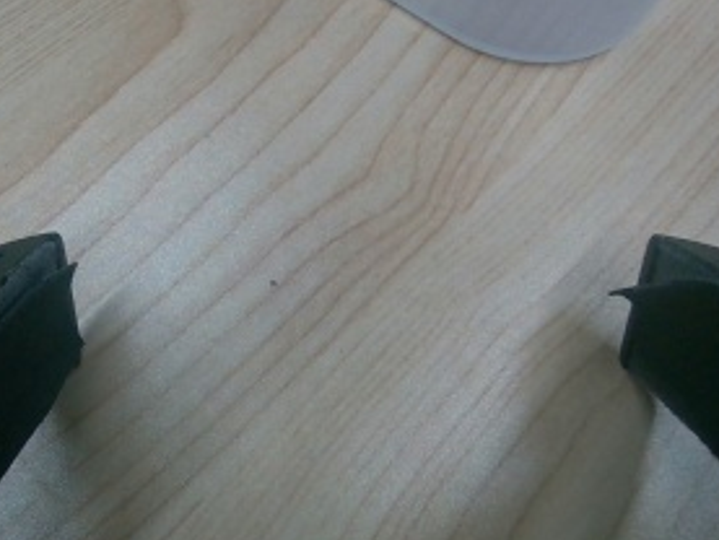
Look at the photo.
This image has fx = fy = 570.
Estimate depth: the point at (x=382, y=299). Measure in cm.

10.1 cm.

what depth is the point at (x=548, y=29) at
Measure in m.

0.127 m.

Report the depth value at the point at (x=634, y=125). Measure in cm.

12.0 cm.

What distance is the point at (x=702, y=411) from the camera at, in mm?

78 mm.

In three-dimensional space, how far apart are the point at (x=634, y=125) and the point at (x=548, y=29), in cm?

2.8 cm.

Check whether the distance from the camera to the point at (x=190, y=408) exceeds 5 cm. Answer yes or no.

Yes.

